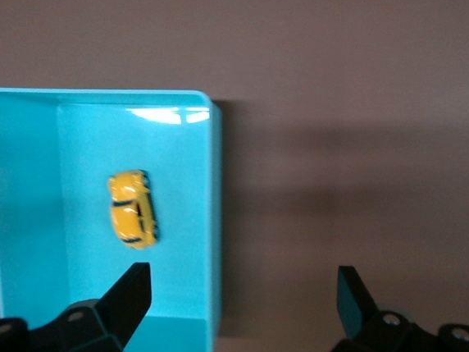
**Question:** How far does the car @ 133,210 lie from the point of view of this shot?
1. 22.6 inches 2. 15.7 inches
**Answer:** 2. 15.7 inches

